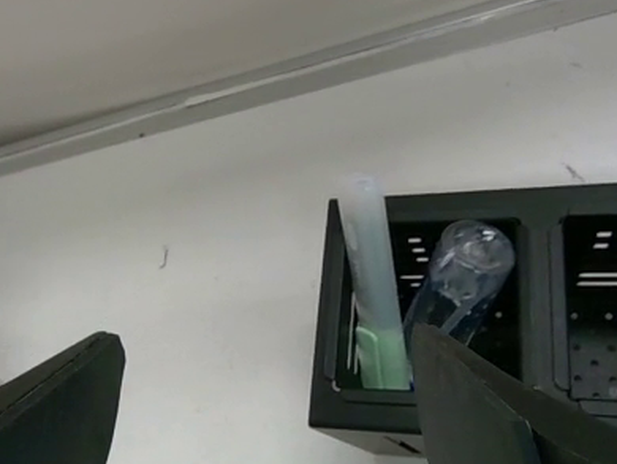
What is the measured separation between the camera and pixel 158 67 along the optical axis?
52.8 cm

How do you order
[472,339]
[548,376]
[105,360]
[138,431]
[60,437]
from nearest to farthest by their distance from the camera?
1. [60,437]
2. [105,360]
3. [548,376]
4. [472,339]
5. [138,431]

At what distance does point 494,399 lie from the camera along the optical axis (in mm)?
96

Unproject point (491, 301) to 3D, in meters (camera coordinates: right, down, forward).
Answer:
(0.077, 0.030, 0.267)

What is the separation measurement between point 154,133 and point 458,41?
0.257 m

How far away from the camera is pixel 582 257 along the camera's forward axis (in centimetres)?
29.7

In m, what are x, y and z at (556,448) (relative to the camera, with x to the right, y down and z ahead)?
(0.030, 0.027, 0.076)

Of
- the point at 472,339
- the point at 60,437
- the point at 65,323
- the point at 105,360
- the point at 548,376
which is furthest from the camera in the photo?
the point at 65,323

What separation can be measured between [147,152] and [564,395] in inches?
15.56

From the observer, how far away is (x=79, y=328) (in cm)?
47.4

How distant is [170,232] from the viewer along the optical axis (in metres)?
0.485

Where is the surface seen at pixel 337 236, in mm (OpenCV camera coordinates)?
(13, 2, 287)

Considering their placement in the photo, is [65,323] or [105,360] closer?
[105,360]

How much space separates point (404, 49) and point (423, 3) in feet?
0.126

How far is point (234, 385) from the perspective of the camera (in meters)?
0.416

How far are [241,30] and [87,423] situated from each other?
42.4 centimetres

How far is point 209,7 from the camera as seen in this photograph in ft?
1.542

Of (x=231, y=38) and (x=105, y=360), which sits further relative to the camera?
(x=231, y=38)

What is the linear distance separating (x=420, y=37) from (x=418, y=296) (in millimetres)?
273

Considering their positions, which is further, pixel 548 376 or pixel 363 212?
pixel 363 212

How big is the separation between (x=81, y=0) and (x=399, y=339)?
1.130ft

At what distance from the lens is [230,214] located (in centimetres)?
47.4

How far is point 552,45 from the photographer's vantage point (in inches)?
17.64
